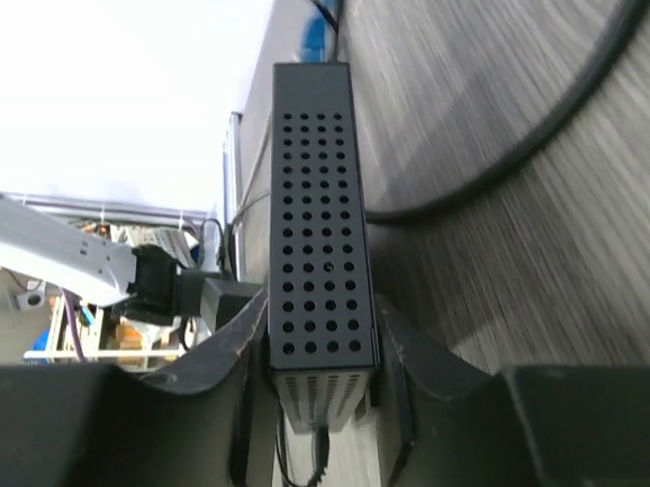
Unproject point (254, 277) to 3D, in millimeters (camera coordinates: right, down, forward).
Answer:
(-76, 37, 481)

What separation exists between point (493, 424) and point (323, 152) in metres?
0.100

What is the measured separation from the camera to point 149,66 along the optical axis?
2.047ft

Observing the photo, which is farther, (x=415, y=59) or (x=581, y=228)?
(x=415, y=59)

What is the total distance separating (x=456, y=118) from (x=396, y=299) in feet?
0.274

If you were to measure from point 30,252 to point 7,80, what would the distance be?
1.160 feet

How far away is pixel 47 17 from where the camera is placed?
0.551 metres

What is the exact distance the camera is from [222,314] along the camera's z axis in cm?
36.1

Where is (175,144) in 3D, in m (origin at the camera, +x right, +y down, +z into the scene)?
(-0.253, -0.168, 0.755)

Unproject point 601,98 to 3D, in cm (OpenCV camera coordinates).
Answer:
(7.3, -3.8, 11.3)

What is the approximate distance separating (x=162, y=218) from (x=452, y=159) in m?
0.779

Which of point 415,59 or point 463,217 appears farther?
point 415,59

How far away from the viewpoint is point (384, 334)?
0.100m

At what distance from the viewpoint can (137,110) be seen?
26.97 inches

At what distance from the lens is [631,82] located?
0.106m

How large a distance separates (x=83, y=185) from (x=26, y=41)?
0.942 ft

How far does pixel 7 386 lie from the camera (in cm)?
3.4

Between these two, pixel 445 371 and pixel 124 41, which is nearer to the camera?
pixel 445 371

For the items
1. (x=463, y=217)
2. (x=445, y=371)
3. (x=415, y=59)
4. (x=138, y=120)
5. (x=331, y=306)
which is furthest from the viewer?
(x=138, y=120)

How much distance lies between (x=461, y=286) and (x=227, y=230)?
1.650 feet

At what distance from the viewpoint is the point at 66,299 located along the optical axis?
51.1 cm

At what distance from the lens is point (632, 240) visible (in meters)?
0.103

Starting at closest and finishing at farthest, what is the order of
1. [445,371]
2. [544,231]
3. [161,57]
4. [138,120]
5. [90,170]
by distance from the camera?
1. [445,371]
2. [544,231]
3. [161,57]
4. [138,120]
5. [90,170]
